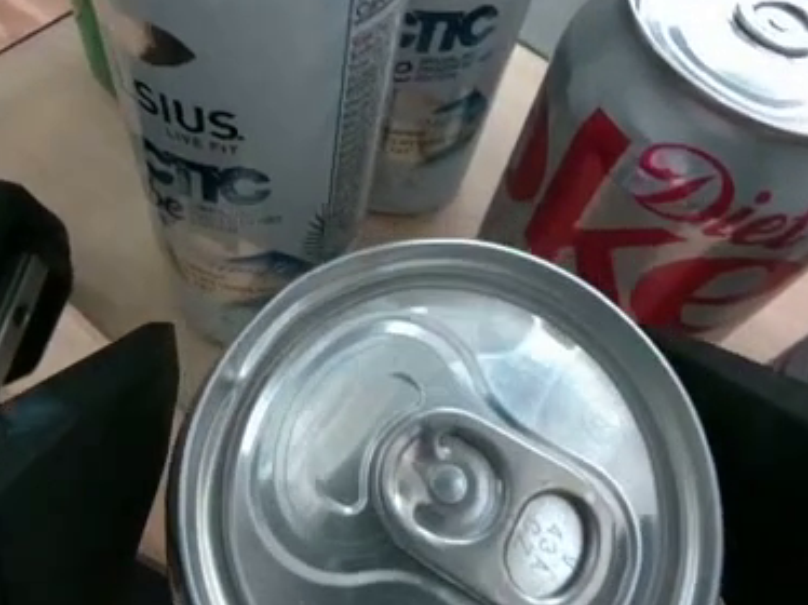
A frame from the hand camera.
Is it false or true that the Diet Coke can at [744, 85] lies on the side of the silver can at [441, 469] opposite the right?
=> false
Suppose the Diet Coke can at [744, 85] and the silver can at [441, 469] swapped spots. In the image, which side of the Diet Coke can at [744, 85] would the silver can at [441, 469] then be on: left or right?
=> right
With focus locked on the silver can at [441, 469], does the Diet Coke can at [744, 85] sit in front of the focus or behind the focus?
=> behind the focus
